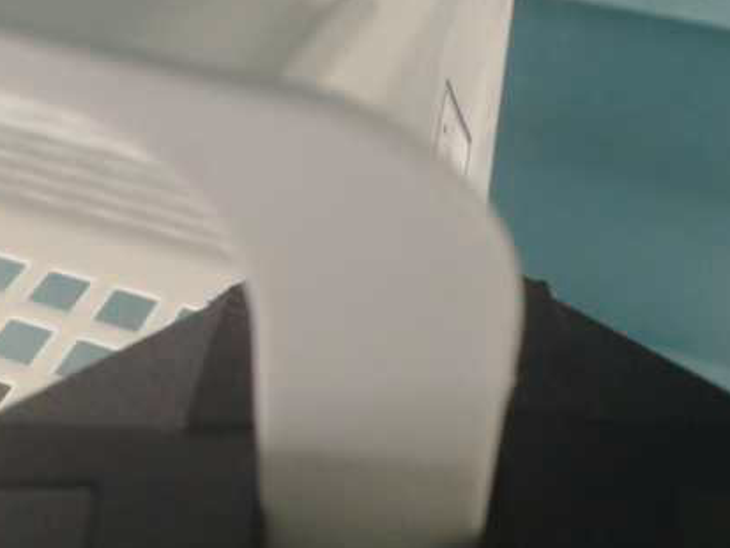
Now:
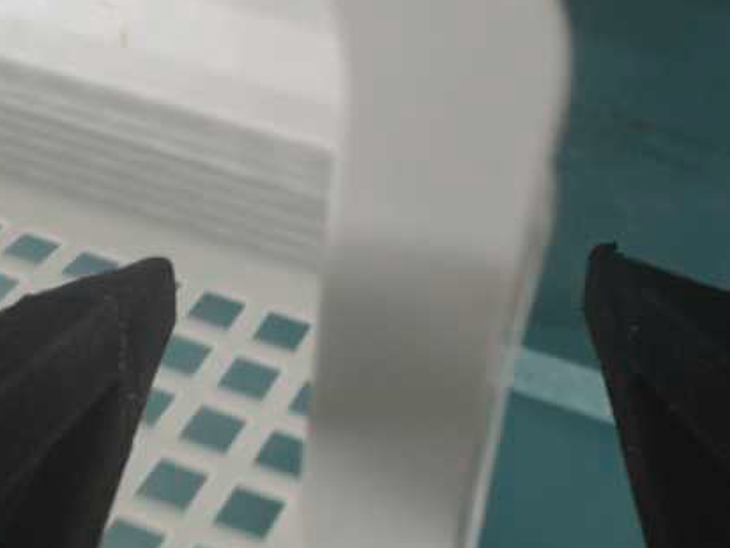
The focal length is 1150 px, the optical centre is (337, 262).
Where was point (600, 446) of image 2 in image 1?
[720, 42]
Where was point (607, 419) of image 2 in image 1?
[726, 21]
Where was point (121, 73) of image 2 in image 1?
out of view
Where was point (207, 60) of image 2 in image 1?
out of view
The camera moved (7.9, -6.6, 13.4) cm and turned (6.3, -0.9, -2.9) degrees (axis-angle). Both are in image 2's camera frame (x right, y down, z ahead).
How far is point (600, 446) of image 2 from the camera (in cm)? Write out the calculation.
In image 1: (720, 42)
Lens distortion: small
Without the rotation = (720, 42) rotated by (-6.3, 0.9, 2.9) degrees = (742, 190)
Shift in y = 190 − 446 = -256 px
Pixels from centre = 190 − 262 = -72 px
Depth = (focal length × move down − pixels from centre × move ahead) ÷ shift = (1150 × (-6.6) − (-72) × 13.4) ÷ (-256) = (-7590 − (-964.8)) ÷ (-256) = -6625.2 ÷ (-256) = 25.9 cm
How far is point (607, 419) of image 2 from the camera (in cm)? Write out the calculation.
In image 1: (726, 21)
Lens distortion: small
Without the rotation = (726, 21) rotated by (-6.3, 0.9, 2.9) degrees = (748, 170)
Shift in y = 170 − 419 = -249 px
Pixels from centre = 170 − 262 = -92 px
Depth = (focal length × move down − pixels from centre × move ahead) ÷ shift = (1150 × (-6.6) − (-92) × 13.4) ÷ (-249) = (-7590 − (-1232.8)) ÷ (-249) = -6357.2 ÷ (-249) = 25.5 cm
